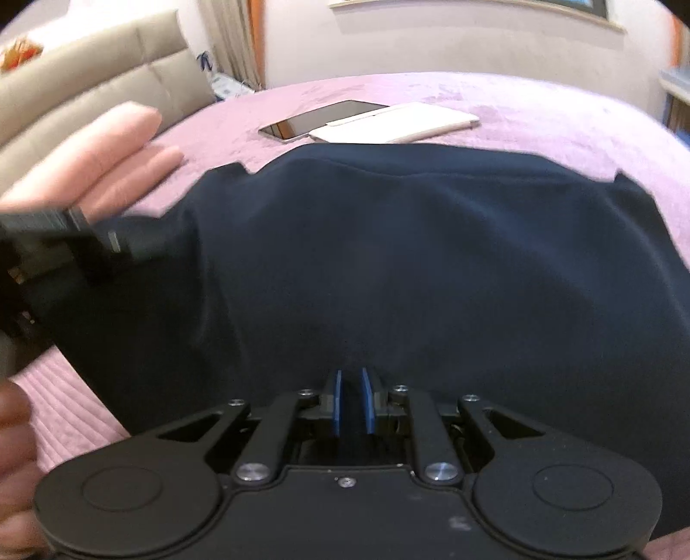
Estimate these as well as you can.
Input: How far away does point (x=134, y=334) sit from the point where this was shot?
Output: about 0.138 m
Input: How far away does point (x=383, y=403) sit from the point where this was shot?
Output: about 0.098 m
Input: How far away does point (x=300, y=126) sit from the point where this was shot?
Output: about 0.560 m
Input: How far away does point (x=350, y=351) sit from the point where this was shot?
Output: about 0.139 m
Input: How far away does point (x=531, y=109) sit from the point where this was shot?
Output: about 0.503 m
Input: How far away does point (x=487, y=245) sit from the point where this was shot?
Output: about 0.145 m
